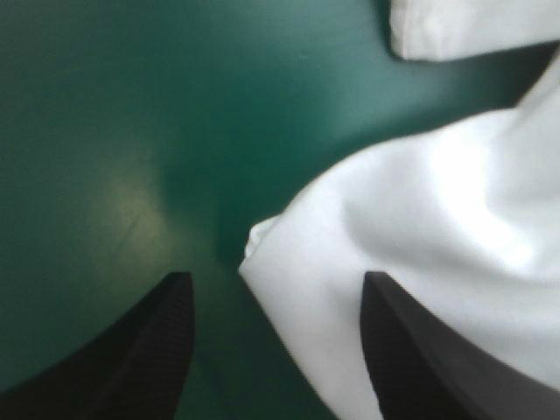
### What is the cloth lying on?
It is lying on a smooth, slightly shiny dark green surface.

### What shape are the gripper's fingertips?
Blunt with rounded corners

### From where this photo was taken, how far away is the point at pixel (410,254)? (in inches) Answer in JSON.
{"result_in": 4.9}

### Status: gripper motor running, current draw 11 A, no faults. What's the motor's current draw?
11 A

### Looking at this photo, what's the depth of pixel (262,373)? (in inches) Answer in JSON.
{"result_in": 6.2}

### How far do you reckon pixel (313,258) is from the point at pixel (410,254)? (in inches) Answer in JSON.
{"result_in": 1.1}

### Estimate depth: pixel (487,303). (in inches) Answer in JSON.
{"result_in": 4.9}

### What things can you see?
A white cloth, two dark gripper fingers and a dark green surface are in view.

